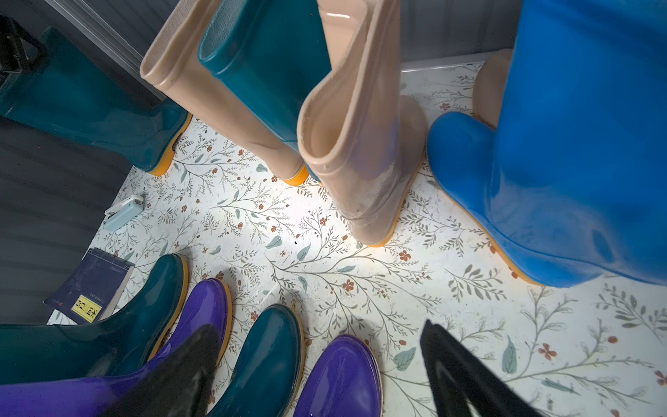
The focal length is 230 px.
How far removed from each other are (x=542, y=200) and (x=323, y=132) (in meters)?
0.168

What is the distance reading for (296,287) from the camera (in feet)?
1.224

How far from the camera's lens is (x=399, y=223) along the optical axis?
35.4 cm

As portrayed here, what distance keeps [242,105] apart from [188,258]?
0.330m

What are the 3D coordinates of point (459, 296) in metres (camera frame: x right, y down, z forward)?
(0.172, 0.108, 0.294)

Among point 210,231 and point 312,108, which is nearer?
point 312,108

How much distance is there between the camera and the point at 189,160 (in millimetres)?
589

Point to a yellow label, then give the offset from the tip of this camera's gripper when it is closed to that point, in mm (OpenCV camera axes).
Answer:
(85,308), offset (-511, 158, 408)

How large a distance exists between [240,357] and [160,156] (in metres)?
0.500

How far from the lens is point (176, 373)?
7.0 centimetres

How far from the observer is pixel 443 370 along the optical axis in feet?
0.266

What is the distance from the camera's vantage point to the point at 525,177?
0.576 feet

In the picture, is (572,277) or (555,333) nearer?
(572,277)

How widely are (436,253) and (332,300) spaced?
16.0cm

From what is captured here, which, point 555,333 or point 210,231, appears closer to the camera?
point 555,333

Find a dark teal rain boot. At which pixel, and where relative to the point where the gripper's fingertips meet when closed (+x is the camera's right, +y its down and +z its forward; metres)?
(108, 335), offset (-0.322, 0.133, 0.256)

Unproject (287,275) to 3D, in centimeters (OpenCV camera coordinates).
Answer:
(-5.8, 10.8, 38.6)

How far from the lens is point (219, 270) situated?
1.434 ft

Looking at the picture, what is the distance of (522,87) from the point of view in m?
0.145

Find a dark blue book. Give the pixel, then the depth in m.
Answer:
(90, 285), 0.529 m
